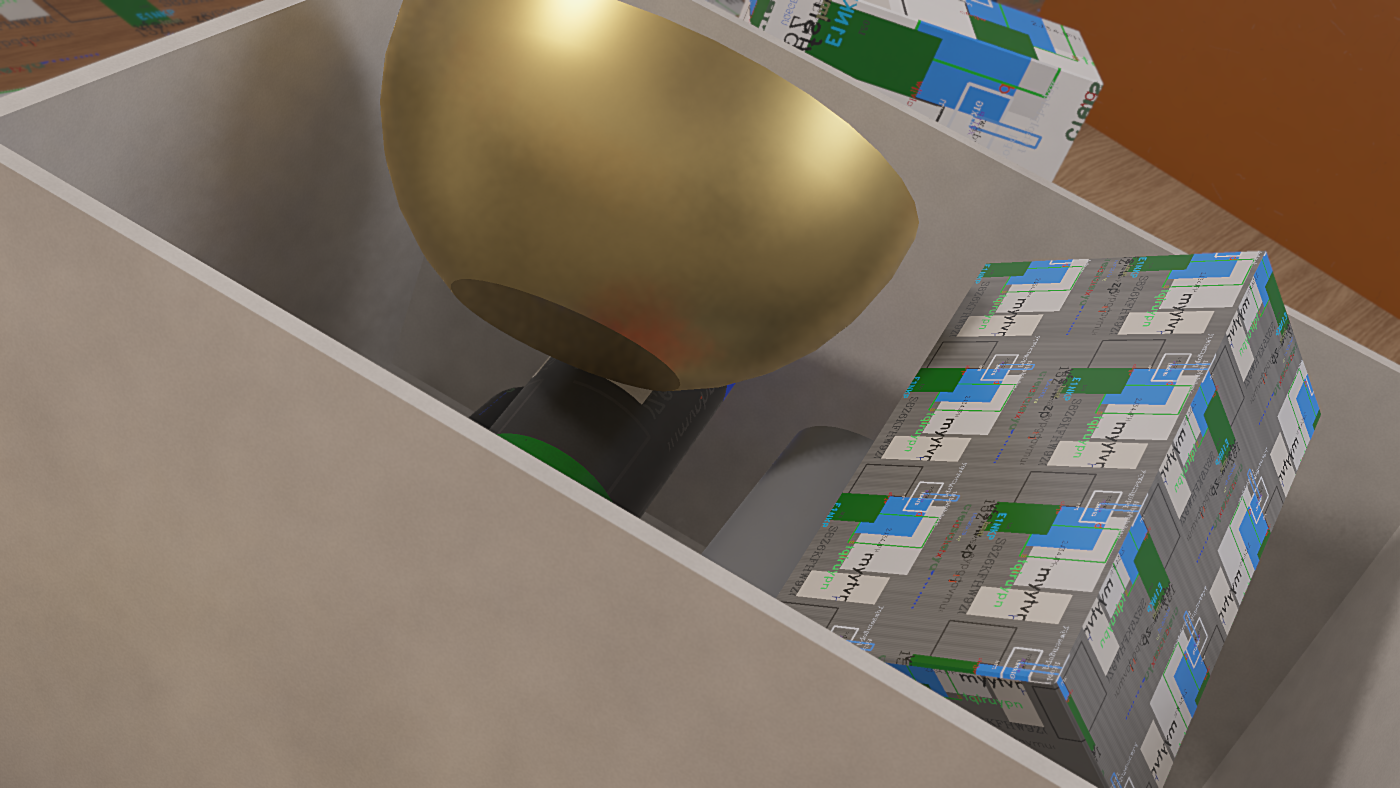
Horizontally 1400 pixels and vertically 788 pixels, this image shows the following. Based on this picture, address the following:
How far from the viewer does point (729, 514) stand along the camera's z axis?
740 mm

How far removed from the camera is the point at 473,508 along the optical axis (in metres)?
0.403

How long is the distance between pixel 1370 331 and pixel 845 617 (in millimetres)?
850

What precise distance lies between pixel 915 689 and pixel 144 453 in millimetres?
201

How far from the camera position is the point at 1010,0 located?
3.668 meters

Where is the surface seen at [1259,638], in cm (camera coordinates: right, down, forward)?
(21.3, 9.3, 66.6)

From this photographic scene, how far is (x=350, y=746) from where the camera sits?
17.82 inches

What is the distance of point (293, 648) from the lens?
1.463ft

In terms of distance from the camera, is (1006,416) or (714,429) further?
(714,429)

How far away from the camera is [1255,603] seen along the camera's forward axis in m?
0.660

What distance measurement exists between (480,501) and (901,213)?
0.183 metres

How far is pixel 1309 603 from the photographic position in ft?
2.138

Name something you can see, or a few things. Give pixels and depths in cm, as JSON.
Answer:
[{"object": "box", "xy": [1074, 501], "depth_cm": 46.4}]

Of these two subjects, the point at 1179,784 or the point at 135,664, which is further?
the point at 1179,784

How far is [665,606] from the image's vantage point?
0.392m

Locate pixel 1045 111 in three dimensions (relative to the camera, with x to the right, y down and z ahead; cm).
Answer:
(15.7, -12.8, 79.3)

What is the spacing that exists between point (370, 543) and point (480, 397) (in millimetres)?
349

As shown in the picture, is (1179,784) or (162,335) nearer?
(162,335)
